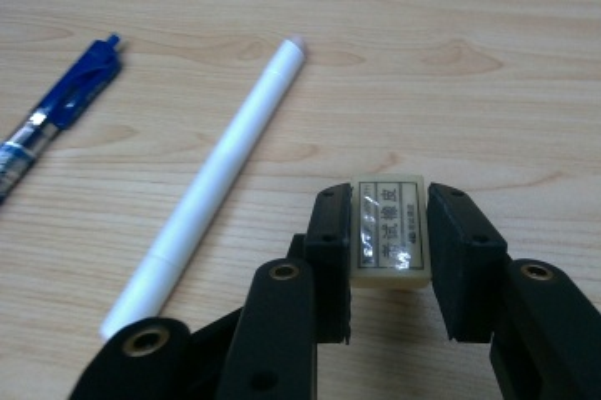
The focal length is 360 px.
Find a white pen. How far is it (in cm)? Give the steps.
Location: (141, 300)
Edges: (192, 182), (222, 201)
Size in the image = √((222 - 192)² + (201 - 182)²) = 36 px
Actual size ≈ 1.2 cm
Distance from the camera = focal length · actual size / size in the image = 360 · 1.2 / 36 = 12.0 cm
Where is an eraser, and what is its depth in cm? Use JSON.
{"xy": [389, 265], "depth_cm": 9.4}
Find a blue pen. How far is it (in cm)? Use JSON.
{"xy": [94, 70], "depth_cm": 17.1}
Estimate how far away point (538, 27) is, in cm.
18.8
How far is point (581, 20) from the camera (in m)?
0.19
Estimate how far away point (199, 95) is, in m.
0.17
